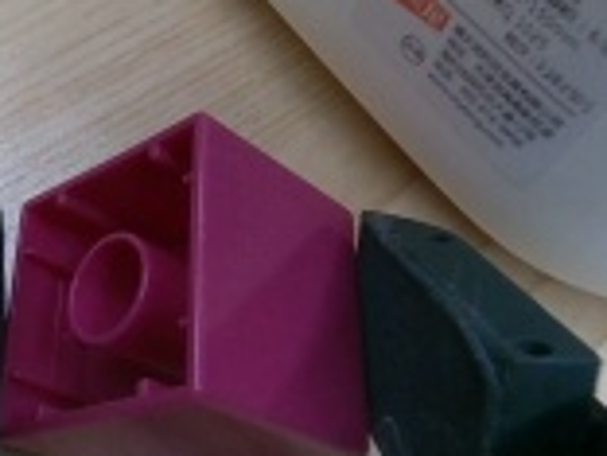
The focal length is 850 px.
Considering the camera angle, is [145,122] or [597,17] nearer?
[597,17]

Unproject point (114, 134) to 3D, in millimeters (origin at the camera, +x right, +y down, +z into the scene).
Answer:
(-28, -14, 124)

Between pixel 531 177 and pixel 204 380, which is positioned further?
pixel 531 177

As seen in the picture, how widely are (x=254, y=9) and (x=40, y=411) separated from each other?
0.263ft

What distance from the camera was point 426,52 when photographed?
103mm

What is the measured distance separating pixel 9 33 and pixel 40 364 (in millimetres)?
63

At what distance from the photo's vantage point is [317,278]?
9.2 cm

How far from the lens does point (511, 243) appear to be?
116mm

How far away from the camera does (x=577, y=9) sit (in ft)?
0.278

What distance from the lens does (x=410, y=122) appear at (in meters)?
0.113

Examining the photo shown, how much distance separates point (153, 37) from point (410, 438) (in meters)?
0.077

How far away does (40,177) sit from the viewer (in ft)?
0.386

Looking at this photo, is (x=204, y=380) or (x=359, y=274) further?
(x=359, y=274)

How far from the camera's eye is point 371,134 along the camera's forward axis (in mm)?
135

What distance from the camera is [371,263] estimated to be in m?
0.095

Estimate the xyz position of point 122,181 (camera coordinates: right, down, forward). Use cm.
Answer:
(-1.9, -0.5, 8.9)

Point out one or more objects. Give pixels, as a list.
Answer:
- magenta brick (188, 309)
